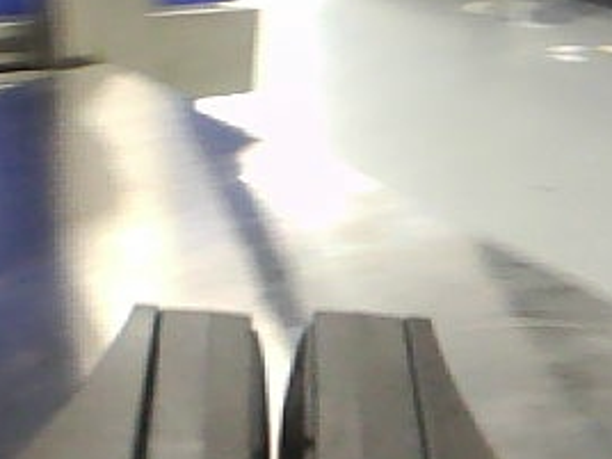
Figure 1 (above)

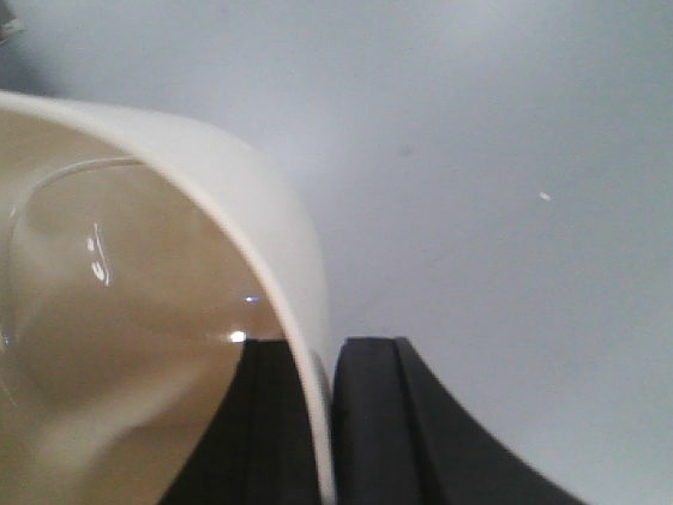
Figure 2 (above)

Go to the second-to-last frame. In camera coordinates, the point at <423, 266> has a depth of 452 mm.
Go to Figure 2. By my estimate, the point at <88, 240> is 175 mm from the camera.
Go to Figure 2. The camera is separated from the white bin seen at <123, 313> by 181 mm.
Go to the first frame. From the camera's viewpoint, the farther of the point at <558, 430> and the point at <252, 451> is the point at <558, 430>.
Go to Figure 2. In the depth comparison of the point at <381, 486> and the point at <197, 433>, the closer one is the point at <381, 486>.
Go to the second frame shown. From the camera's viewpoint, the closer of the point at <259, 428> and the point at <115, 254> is the point at <259, 428>.
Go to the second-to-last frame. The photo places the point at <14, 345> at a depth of 385 mm.
